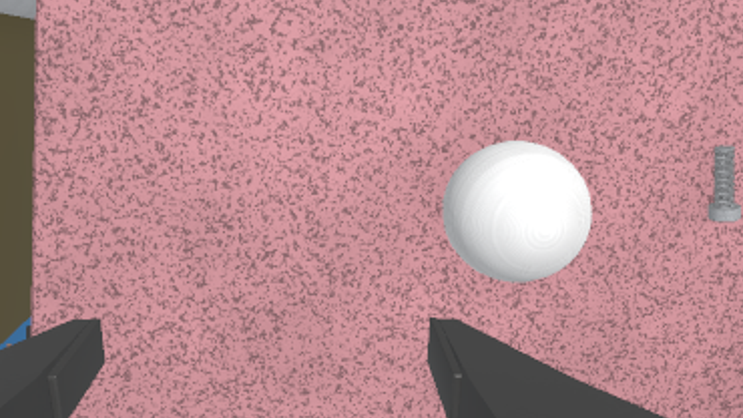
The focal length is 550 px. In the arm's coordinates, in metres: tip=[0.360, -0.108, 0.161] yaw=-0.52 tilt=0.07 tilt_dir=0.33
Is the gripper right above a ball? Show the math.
Ball: at (517, 212)
Where the gripper would land: (278, 195)
Error right in the picture ≈ 0.086 m
Error up in the picture ≈ 0.005 m (measured in the arm's xy plane; from this camera angle, the point appears below the landing spot)
Picture right, in the arm's axes = (cos(yaw), sin(yaw)) = (cos(-0.52), sin(-0.52)) = (0.868, -0.497)
Picture up, in the arm's axes = (-sin(yaw), cos(yaw)) = (0.497, 0.868)
Move = error right × picture right + error up × picture up = 0.086 × (0.868, -0.497) + 0.005 × (0.497, 0.868) = (0.077, -0.038) m
Goal = tip + move = (0.360, -0.108) + (0.077, -0.038) = (0.437, -0.146) m
Length of the move = √(0.077² + (-0.038)²) = 0.086 m
Lined up (within 0.02 m)? 0.086 ≥ 0.02, so no
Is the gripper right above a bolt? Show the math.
Bolt: at (723, 187)
Where the gripper would land: (278, 195)
Error right in the picture ≈ 0.200 m
Error up in the picture ≈ 0.003 m
Picture right, in the arm's axes = (cos(yaw), sin(yaw)) = (cos(-0.52), sin(-0.52)) = (0.868, -0.497)
Picture up, in the arm's axes = (-sin(yaw), cos(yaw)) = (0.497, 0.868)
Move = error right × picture right + error up × picture up = 0.200 × (0.868, -0.497) + 0.003 × (0.497, 0.868) = (0.175, -0.097) m
Goal = tip + move = (0.360, -0.108) + (0.175, -0.097) = (0.535, -0.205) m
Length of the move = √(0.175² + (-0.097)²) = 0.200 m
Lined up (within 0.02 m)? 0.200 ≥ 0.02, so no
